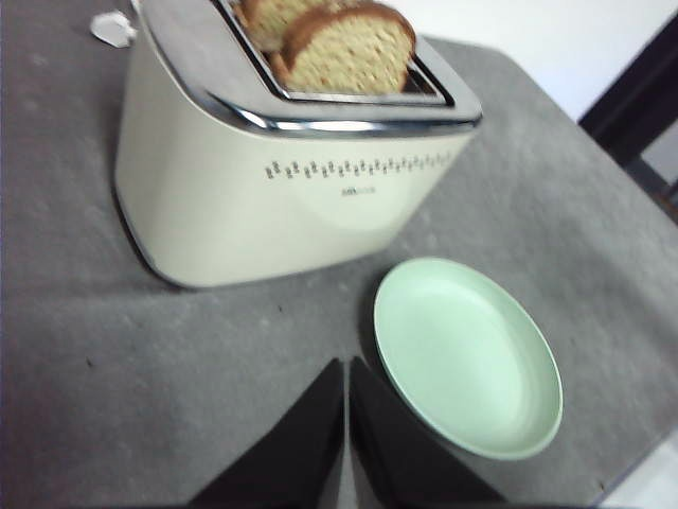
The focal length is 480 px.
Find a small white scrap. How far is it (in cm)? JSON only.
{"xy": [111, 25], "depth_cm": 53.3}
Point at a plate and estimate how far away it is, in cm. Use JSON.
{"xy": [465, 355], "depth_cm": 46.9}
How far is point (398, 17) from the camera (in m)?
0.321
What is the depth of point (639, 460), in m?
0.486
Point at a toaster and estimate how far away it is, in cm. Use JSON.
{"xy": [266, 192], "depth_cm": 30.5}
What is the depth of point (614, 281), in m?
0.693
